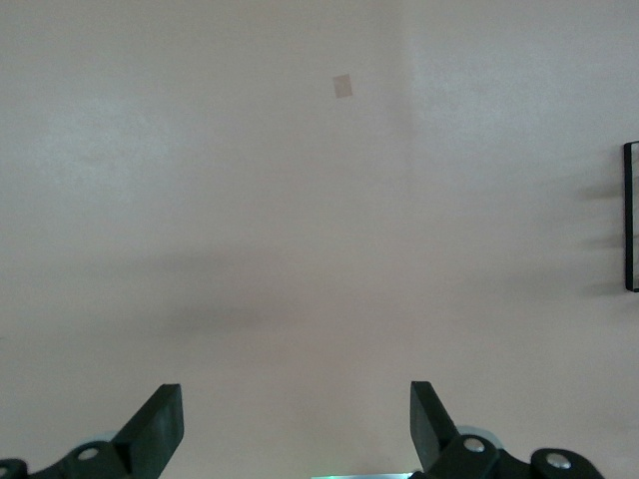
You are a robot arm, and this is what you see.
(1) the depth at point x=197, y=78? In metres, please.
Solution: about 0.550 m
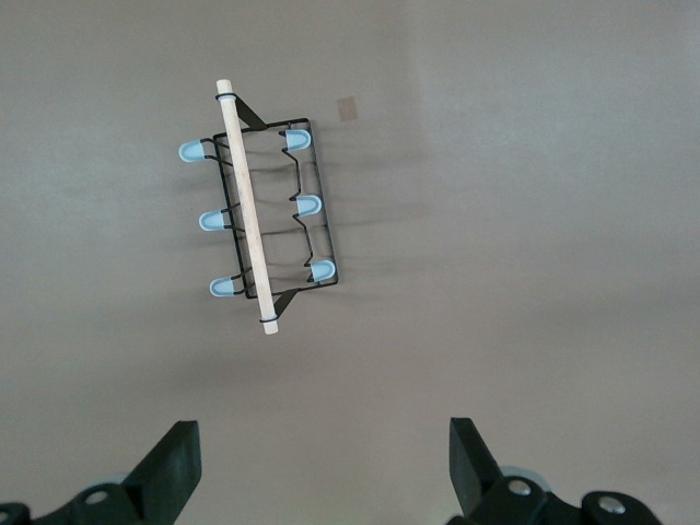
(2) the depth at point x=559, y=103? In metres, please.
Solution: about 0.566 m
